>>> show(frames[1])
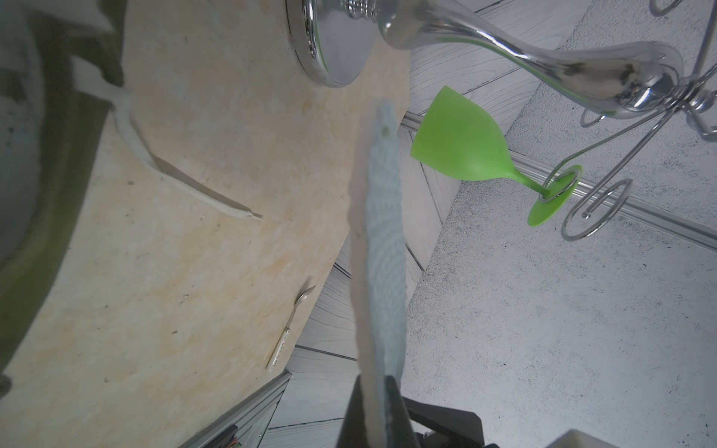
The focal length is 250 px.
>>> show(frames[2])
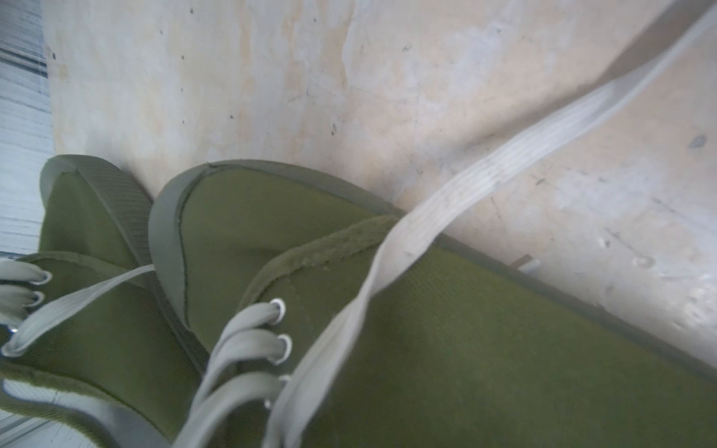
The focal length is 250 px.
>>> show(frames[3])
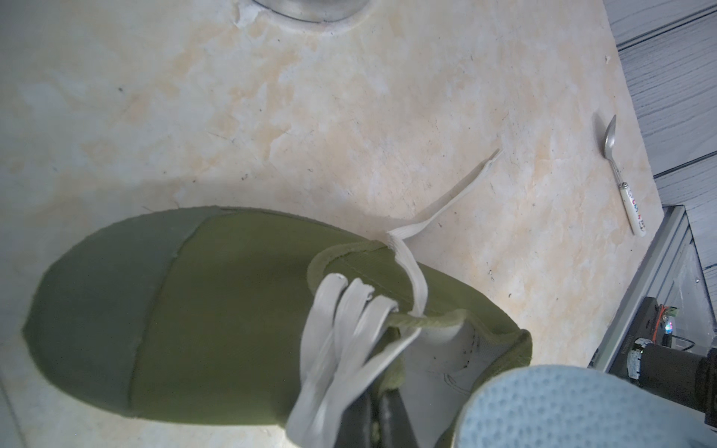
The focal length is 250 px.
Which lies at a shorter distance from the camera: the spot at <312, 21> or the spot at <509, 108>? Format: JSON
{"estimate": "spot at <312, 21>"}
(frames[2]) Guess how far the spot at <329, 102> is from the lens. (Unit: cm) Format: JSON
{"estimate_cm": 10.6}
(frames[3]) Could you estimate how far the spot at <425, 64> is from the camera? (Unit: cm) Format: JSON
{"estimate_cm": 20.9}
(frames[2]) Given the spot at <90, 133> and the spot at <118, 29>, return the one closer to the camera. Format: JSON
{"estimate": "spot at <118, 29>"}
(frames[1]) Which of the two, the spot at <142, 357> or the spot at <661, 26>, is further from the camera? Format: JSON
{"estimate": "spot at <661, 26>"}
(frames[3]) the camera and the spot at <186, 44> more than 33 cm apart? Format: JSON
{"estimate": false}
